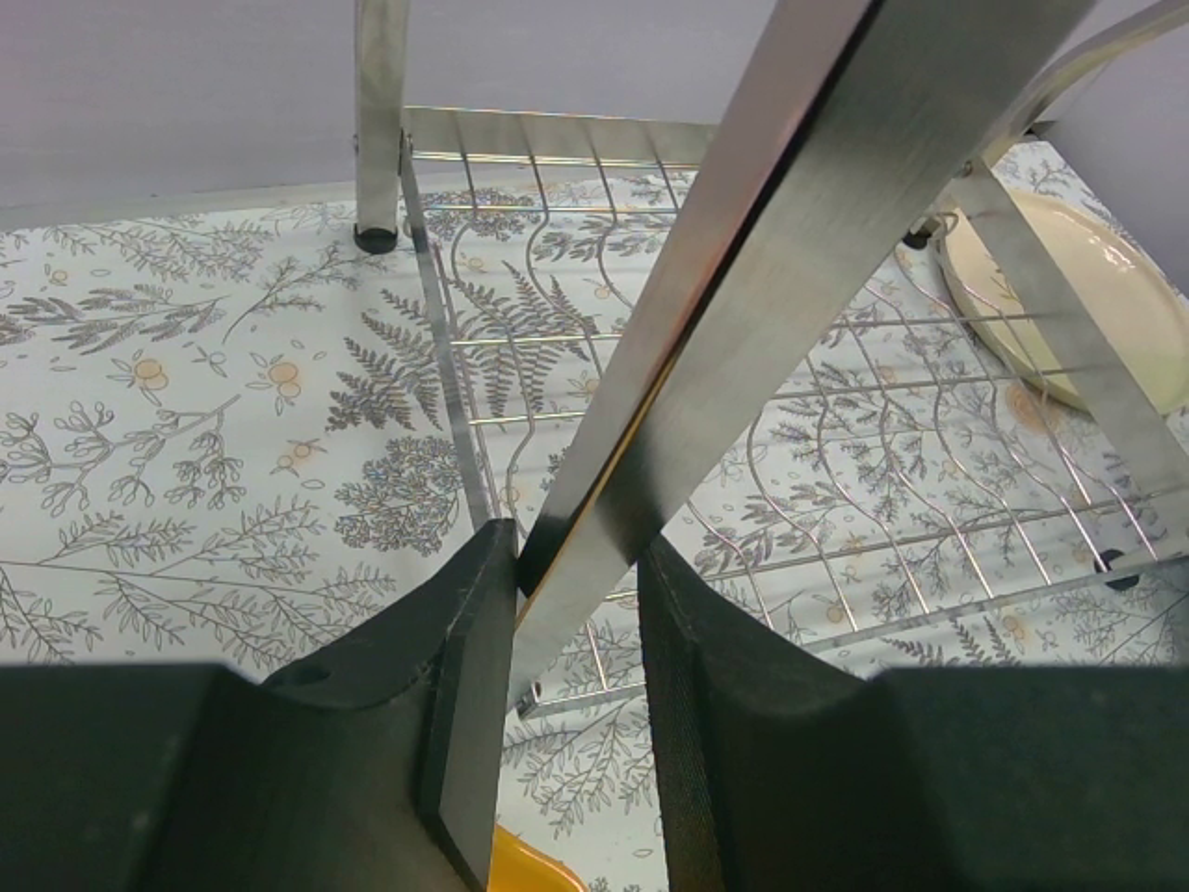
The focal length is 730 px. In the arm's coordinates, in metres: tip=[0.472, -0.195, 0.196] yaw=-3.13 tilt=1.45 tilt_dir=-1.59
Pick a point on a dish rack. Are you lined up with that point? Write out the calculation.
Dish rack: at (1054, 500)
Spot straight below the gripper: (460, 723)
Gap right in the image: about 0.343 m
Gap up in the image: about 0.146 m
Image right, in the arm's axes = (cos(yaw), sin(yaw)) = (cos(-3.13), sin(-3.13)) = (-1.000, -0.012)
Image up, in the arm's axes = (-sin(yaw), cos(yaw)) = (0.012, -1.000)
Move = gap right * image right + gap up * image up = 0.343 * (-1.000, -0.012) + 0.146 * (0.012, -1.000) = (-0.341, -0.150) m
New position = tip + move = (0.472, -0.195) + (-0.341, -0.150) = (0.131, -0.345) m
Length of the move = sqrt((-0.341)^2 + (-0.150)^2) = 0.373 m
Lined up (within 0.02 m)? 0.373 >= 0.02, so no
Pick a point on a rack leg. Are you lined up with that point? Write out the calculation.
Rack leg: at (378, 209)
Spot straight below the gripper: (460, 723)
Gap right in the image: about -0.070 m
Gap up in the image: about 0.239 m
Image right, in the arm's axes = (cos(yaw), sin(yaw)) = (cos(-3.13), sin(-3.13)) = (-1.000, -0.012)
Image up, in the arm's axes = (-sin(yaw), cos(yaw)) = (0.012, -1.000)
Move = gap right * image right + gap up * image up = -0.070 * (-1.000, -0.012) + 0.239 * (0.012, -1.000) = (0.073, -0.238) m
New position = tip + move = (0.472, -0.195) + (0.073, -0.238) = (0.545, -0.433) m
Length of the move = sqrt(0.073^2 + (-0.238)^2) = 0.249 m
Lined up (within 0.02 m)? 0.249 >= 0.02, so no
